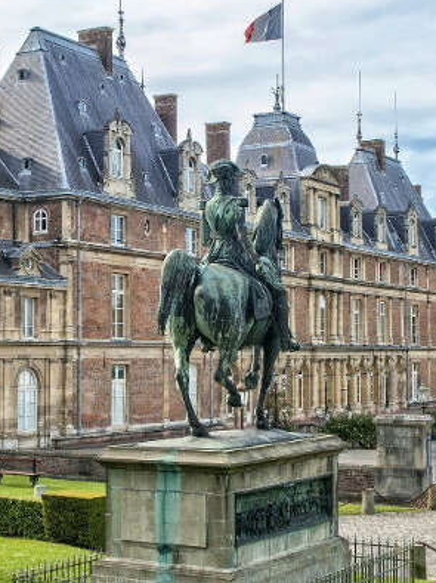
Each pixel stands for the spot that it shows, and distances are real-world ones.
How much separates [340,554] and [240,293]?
4.18 m

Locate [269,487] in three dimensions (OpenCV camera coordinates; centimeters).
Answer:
(64, 242, 1393)

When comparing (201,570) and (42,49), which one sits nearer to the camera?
(201,570)

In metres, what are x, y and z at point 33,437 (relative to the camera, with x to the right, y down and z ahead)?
(-7.00, 5.52, 42.32)

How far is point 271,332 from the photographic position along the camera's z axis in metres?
15.4

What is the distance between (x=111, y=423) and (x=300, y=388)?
19.9 m

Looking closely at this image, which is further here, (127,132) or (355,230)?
(355,230)

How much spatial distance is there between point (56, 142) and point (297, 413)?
24260 millimetres

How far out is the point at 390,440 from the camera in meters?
31.6

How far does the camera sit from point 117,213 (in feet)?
155

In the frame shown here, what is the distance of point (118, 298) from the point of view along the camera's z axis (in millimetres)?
47435

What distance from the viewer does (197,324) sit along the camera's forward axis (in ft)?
47.0

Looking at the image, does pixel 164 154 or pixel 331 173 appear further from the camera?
pixel 331 173

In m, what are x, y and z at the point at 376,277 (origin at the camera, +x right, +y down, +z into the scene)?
(10.33, -0.92, 73.90)

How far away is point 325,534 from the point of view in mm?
15683

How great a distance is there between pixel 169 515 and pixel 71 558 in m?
6.11

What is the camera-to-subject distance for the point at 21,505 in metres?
21.9

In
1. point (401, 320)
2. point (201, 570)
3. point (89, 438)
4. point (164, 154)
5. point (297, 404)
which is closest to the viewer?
point (201, 570)

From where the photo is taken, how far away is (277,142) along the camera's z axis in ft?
219

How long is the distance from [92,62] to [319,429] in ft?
65.2

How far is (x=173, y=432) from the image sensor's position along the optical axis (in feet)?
162

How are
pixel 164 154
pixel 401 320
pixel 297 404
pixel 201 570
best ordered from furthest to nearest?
1. pixel 401 320
2. pixel 297 404
3. pixel 164 154
4. pixel 201 570

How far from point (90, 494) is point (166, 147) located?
34.7 meters
